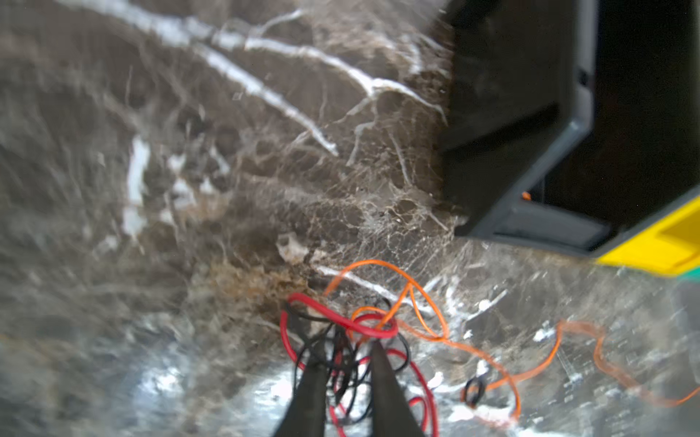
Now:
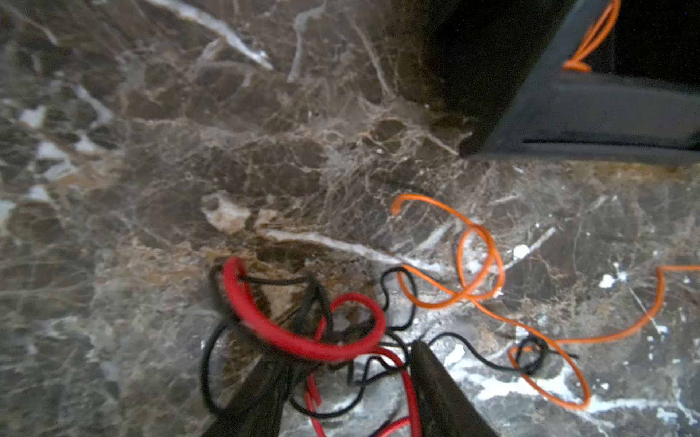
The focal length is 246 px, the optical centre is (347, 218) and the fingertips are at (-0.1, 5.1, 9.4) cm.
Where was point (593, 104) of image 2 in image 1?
[533, 217]
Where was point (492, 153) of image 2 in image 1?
[475, 238]
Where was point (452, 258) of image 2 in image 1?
[439, 304]
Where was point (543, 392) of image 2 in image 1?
[494, 420]
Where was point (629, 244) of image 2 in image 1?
[552, 310]
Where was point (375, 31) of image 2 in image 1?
[403, 142]
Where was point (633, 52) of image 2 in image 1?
[554, 191]
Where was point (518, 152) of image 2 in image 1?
[488, 238]
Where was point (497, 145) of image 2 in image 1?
[477, 233]
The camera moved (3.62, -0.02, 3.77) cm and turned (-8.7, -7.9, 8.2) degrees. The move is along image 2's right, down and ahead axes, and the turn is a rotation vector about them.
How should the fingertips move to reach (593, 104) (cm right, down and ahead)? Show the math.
Match in image 1: (533, 217)
Lens distortion: small, but non-square pixels can throw off triangulation
Estimated depth ≈ 7.7 cm
Right of the camera ≈ 7.8 cm
Down from the camera ≈ -3.4 cm
From the fingertips = (right, down, depth) − fingertips = (7.8, -3.4, 7.7) − (-0.1, 5.1, 9.4) = (7.9, -8.5, -1.7) cm
Between the fingers? no
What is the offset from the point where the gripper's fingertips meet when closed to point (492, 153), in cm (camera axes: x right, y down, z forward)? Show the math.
Match in image 1: (475, 238)
Lens distortion: small
Corrected for the turn = (475, 238) rotated by (8.7, 7.9, -8.2) degrees = (521, 178)
Shift in x = 521 − 492 = 29 px
Pixels from centre = 521 − 347 = 174 px
Depth = (focal length × move right − pixels from centre × move ahead) ÷ shift = (246 × 3.62 − 174 × 3.77) ÷ 29 = (890.52 − 655.98) ÷ 29 = 234.54 ÷ 29 = 8.1 cm
Right of the camera = (x − centre x) × depth ÷ focal length = (492 − 347) × 8.1 ÷ 246 = 4.8 cm
Down from the camera = (y − centre y) × depth ÷ focal length = (153 − 218) × 8.1 ÷ 246 = -2.1 cm
From the fingertips = (right, down, depth) − fingertips = (4.8, -2.1, 8.1) − (-0.1, 5.1, 9.4) = (4.9, -7.2, -1.3) cm
Between the fingers? no
